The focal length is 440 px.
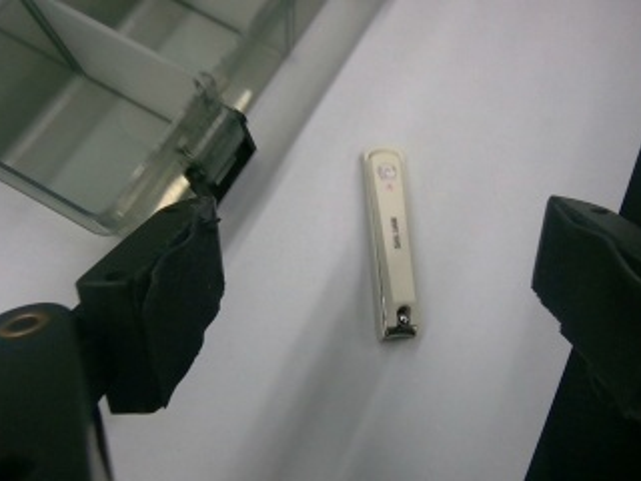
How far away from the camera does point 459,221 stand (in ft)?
0.53

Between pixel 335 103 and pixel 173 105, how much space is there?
6.1 centimetres

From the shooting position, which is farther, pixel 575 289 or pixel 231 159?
pixel 231 159

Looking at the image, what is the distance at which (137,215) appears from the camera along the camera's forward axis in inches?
4.89

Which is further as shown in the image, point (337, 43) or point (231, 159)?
point (337, 43)

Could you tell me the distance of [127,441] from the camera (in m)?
0.14

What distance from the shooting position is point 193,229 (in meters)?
0.08

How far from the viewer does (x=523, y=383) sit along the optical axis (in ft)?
0.48

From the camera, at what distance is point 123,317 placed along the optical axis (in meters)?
0.07

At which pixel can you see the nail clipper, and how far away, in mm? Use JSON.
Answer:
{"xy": [389, 245], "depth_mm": 152}

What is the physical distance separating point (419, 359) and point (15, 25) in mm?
166

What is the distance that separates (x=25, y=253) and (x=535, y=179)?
189mm

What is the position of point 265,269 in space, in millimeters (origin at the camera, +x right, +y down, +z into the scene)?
(-19, 10, 154)

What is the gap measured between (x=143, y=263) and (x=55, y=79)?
128 mm

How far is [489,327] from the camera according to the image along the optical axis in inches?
5.99

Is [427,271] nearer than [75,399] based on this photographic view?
No

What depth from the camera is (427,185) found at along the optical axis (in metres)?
0.17

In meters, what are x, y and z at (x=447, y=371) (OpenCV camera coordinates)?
(0.044, 0.045, 0.147)
